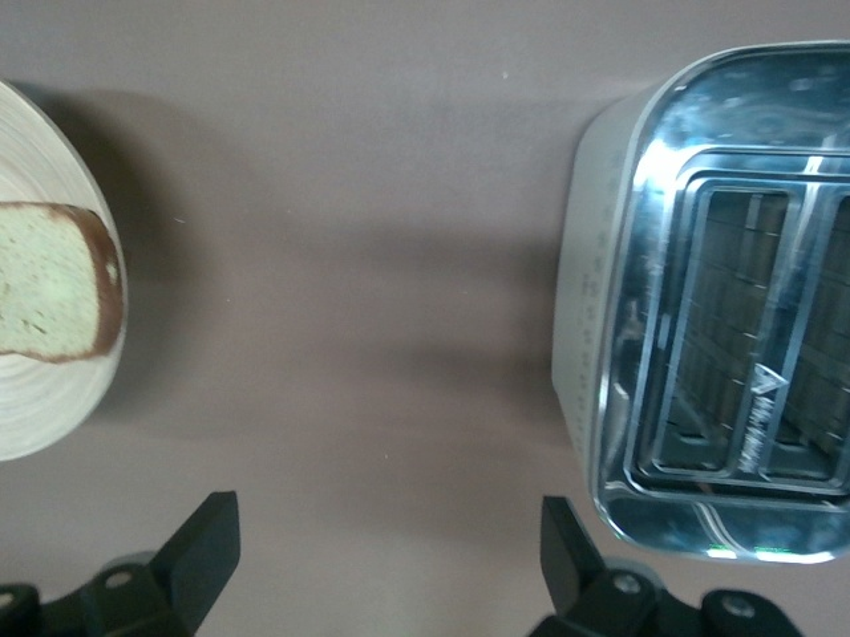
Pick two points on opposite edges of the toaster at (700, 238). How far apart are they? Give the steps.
Real size ~ 23.9 cm
Edge pixels: (700, 60), (700, 554)
Size in the image = 554 - 60 = 494 px
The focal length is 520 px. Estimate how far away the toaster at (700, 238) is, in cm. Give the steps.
Distance from the camera = focal length * real size / size in the image = 520 * 23.9 / 494 = 25.2 cm
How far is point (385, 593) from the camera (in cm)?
52.1
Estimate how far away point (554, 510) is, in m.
0.14
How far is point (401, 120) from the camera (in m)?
0.39
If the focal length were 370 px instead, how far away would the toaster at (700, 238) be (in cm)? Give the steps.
Distance from the camera = focal length * real size / size in the image = 370 * 23.9 / 494 = 17.9 cm
